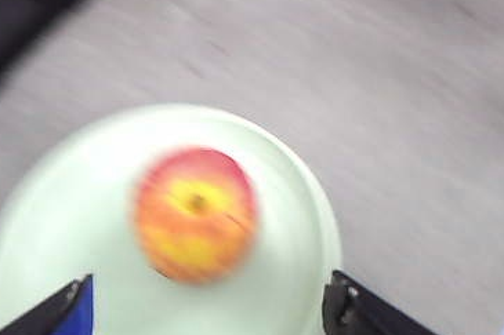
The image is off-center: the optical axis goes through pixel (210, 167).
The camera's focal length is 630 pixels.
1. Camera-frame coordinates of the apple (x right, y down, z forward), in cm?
[-0.8, 2.4, 31.3]
